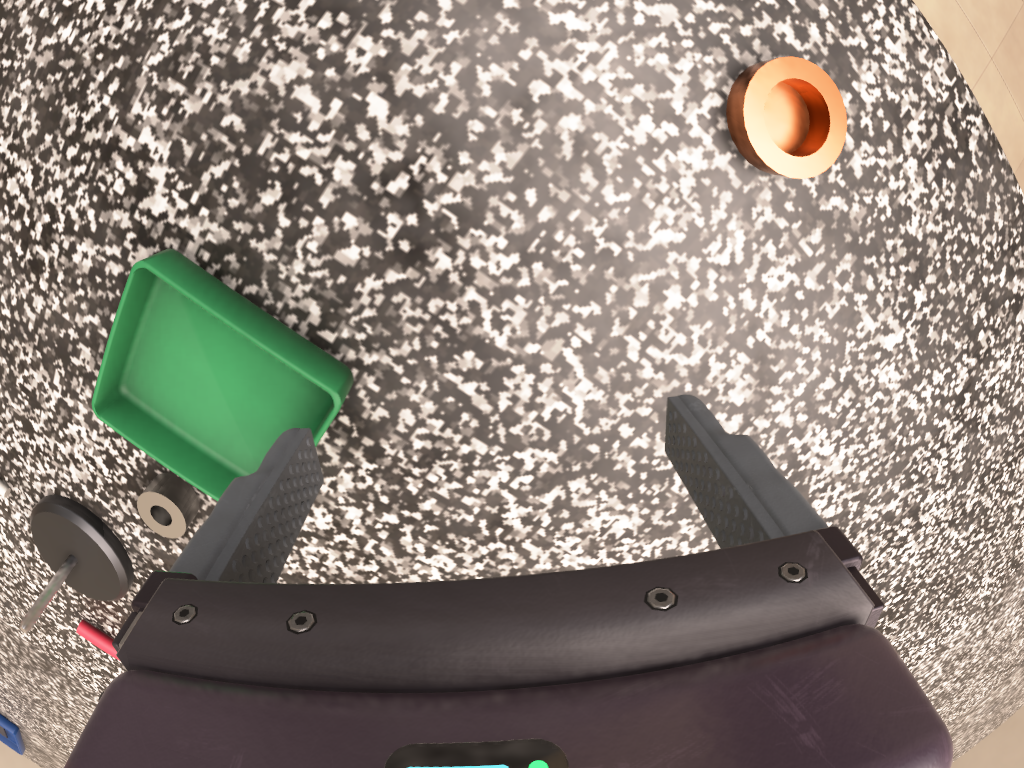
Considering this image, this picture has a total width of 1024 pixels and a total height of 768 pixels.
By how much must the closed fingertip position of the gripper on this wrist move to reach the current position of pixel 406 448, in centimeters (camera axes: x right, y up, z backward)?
(-4.8, -1.6, -11.0)

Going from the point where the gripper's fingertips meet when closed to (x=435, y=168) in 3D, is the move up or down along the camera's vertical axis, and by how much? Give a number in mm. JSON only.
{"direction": "up", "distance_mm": 110}

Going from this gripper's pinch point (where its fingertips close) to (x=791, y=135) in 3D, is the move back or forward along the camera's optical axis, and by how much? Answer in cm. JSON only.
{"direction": "forward", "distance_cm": 4.6}

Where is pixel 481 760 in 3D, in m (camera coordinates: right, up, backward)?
(-0.003, -0.039, -0.045)

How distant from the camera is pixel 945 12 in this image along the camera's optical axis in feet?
2.489

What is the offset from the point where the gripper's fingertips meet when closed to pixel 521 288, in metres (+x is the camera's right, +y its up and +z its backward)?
(0.011, 0.061, -0.076)

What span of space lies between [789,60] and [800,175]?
52mm

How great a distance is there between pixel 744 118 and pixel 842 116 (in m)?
0.053

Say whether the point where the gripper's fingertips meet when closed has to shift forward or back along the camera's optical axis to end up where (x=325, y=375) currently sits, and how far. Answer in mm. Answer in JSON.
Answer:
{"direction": "forward", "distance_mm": 66}

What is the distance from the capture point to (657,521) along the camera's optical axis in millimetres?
302

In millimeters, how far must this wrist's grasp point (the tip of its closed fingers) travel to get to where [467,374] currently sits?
97

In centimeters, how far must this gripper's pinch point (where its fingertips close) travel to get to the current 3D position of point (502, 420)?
10.5

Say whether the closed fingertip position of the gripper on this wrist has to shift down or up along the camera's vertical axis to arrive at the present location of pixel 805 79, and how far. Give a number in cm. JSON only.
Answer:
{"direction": "up", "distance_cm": 15.1}

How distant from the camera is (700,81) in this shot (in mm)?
199

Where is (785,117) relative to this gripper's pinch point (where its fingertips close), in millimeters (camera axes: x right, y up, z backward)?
(135, 143, -42)

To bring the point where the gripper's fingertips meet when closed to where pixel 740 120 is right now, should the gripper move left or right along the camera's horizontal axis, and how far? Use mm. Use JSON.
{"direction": "right", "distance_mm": 105}

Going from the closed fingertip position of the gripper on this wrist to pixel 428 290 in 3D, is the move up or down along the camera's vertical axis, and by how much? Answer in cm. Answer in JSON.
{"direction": "up", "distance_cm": 6.0}

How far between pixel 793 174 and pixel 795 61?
5.2 cm

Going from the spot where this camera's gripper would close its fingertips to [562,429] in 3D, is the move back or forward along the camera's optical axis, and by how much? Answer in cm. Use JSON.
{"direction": "forward", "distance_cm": 10.8}

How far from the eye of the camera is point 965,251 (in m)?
0.233
